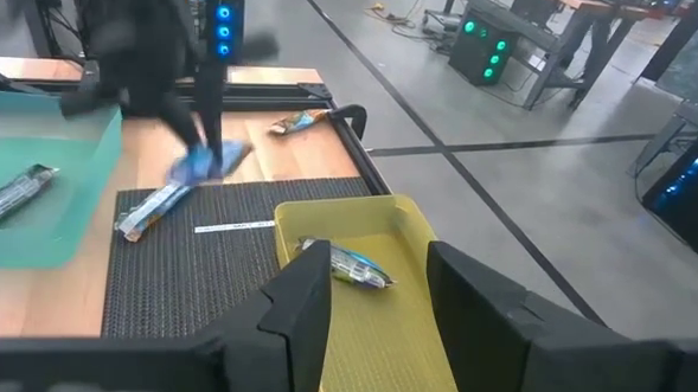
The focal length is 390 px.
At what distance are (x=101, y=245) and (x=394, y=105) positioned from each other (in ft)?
8.29

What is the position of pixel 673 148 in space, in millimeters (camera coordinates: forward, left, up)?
(2606, -2220, 324)

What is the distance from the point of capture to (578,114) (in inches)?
131.89

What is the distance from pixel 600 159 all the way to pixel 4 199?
3.25 m

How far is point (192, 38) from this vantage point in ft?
1.00

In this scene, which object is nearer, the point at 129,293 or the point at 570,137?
the point at 129,293

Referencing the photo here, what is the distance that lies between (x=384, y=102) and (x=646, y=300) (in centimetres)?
191.4

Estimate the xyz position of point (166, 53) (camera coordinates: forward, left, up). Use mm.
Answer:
(293, 141, 110)

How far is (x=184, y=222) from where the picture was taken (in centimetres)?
49.2

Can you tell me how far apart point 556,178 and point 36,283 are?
265.5 cm

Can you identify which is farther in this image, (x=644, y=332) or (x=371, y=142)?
(x=371, y=142)

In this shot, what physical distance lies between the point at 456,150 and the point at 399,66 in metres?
1.29

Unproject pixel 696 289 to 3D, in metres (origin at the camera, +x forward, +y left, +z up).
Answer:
(1.889, -1.721, -0.465)

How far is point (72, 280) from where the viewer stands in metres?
0.40

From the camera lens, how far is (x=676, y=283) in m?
1.89

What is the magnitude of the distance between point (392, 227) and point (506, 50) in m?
3.38

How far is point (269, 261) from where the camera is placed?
0.47 m

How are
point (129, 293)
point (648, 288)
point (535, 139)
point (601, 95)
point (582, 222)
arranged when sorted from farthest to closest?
1. point (601, 95)
2. point (535, 139)
3. point (582, 222)
4. point (648, 288)
5. point (129, 293)

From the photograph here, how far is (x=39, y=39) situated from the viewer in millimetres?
1656

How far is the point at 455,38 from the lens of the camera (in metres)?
3.67

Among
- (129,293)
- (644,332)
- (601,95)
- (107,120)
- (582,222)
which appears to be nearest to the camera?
(129,293)

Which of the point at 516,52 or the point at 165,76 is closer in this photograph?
the point at 165,76

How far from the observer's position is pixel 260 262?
46.9 cm
